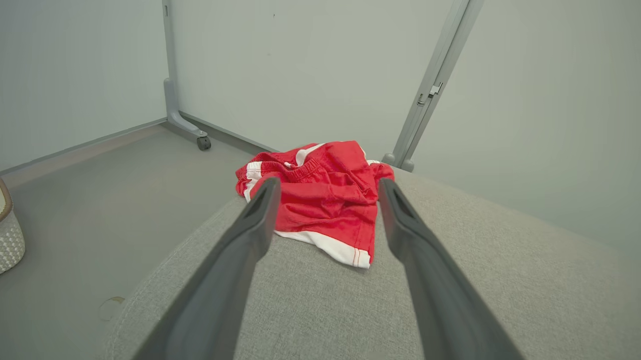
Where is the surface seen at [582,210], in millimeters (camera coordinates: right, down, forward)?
(720, 110, 645)

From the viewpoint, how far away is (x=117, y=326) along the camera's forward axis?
206 millimetres

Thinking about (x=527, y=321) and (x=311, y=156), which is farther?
(x=311, y=156)

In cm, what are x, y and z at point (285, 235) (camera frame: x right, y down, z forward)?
(-4.2, 7.4, 27.8)

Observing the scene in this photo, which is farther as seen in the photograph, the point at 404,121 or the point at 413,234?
the point at 404,121

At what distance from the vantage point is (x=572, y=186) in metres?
0.63

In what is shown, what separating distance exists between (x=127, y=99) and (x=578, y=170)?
54.86 inches

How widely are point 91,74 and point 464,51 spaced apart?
3.458 feet

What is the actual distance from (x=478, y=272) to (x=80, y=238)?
852 millimetres

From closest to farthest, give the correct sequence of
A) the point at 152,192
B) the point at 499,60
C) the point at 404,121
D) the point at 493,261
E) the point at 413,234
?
the point at 413,234 < the point at 493,261 < the point at 499,60 < the point at 404,121 < the point at 152,192

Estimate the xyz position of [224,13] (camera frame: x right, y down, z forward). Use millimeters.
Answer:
(-314, -504, 761)

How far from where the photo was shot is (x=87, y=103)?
0.72m

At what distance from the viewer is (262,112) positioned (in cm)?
89.2

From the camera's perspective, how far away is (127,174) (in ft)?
2.69

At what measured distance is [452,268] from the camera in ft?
0.20

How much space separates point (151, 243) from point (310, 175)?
0.56 m

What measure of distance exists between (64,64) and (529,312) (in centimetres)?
109.4

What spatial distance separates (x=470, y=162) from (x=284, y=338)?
0.71 m

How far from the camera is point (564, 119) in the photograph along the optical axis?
0.57 m

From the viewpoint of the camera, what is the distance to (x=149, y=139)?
3.297 ft

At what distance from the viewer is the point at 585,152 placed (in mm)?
585

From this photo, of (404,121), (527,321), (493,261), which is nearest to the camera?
(527,321)

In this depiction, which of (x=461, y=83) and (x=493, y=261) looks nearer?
(x=493, y=261)
